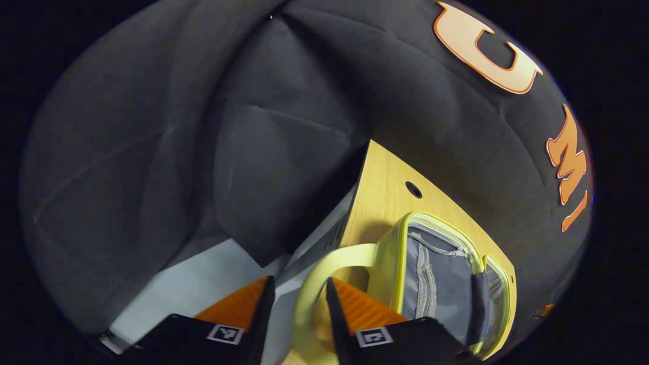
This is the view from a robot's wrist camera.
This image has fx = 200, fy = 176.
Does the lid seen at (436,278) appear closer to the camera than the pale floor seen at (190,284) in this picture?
Yes.
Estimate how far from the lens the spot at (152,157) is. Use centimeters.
29.7 cm.
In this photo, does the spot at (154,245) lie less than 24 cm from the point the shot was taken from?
No.
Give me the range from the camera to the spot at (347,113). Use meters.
0.515 m.
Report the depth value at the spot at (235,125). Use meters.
0.479 m.
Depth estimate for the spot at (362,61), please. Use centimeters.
39.3 cm.
